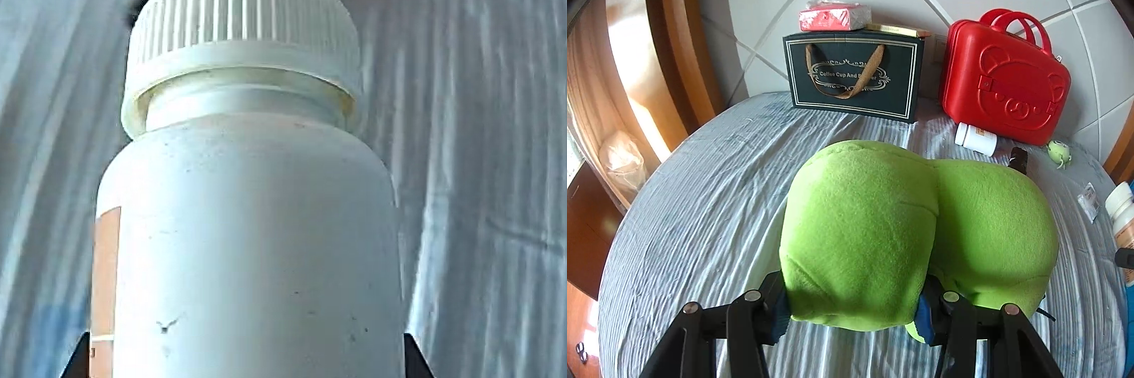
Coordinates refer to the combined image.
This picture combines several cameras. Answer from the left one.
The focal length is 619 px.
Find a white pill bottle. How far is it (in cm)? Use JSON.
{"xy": [251, 355], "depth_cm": 8.0}
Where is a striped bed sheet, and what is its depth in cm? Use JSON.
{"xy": [562, 255], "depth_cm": 25.4}
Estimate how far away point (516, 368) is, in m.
0.238
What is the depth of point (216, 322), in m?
0.081
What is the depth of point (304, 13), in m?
0.099
